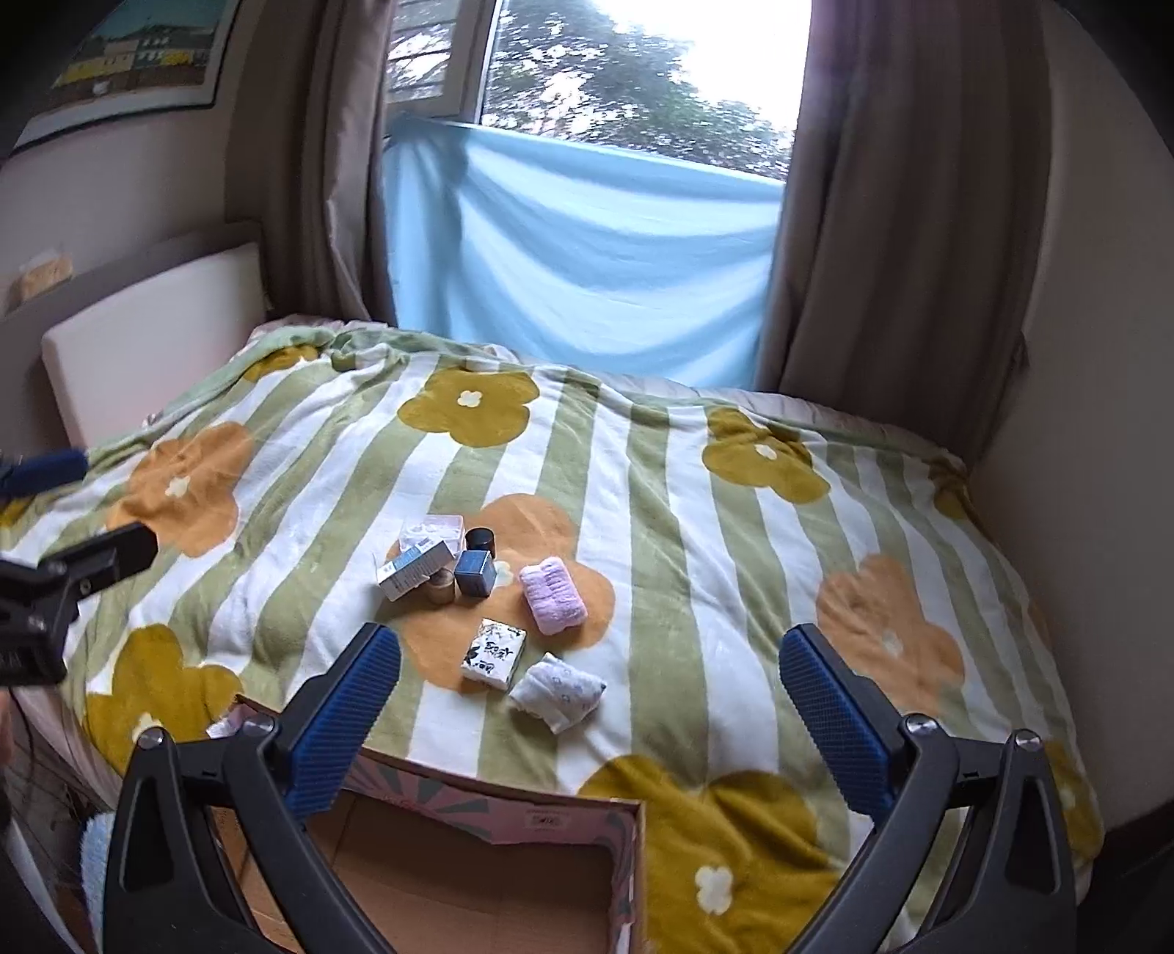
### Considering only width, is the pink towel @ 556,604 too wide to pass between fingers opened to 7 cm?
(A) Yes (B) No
(B)

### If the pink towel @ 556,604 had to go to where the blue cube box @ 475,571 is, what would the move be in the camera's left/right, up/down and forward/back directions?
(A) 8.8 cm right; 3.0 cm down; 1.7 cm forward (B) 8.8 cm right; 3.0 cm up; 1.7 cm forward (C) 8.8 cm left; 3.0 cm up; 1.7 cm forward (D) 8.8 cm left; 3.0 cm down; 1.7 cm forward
(C)

